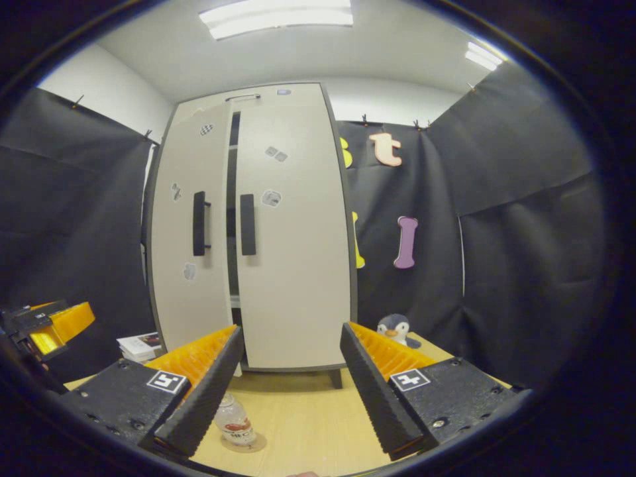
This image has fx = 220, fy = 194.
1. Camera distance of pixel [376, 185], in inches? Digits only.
41.7
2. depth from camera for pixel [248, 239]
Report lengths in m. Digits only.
0.436
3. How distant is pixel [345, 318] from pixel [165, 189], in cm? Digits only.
57.7
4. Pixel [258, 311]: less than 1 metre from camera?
Yes
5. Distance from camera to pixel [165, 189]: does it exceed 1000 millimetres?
No
